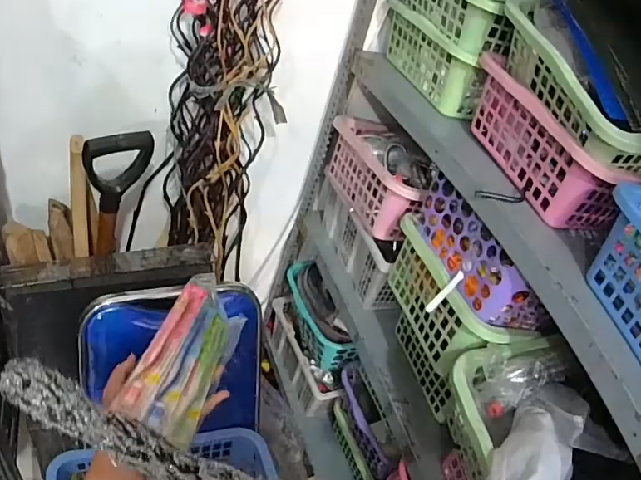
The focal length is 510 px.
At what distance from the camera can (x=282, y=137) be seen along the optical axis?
1227mm

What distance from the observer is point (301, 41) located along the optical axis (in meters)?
1.037

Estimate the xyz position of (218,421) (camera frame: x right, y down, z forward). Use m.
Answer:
(-0.197, 0.363, 0.958)

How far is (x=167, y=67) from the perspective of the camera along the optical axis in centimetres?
94.9

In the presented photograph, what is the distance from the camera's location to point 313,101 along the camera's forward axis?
115.1 centimetres

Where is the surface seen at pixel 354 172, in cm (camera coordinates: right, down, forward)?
(7.4, -14.0, 105.6)

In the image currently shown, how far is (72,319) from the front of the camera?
926mm

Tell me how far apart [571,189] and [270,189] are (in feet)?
2.647

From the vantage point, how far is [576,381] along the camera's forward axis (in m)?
0.736

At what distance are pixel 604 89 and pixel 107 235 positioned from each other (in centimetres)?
91.1

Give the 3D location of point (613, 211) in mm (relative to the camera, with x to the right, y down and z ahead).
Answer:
(463, -55, 703)

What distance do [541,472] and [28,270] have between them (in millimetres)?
1000

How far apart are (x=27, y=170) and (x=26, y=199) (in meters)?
0.079

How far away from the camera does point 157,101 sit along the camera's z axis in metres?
0.985

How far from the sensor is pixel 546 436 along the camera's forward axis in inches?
22.90

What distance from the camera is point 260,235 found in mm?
1366
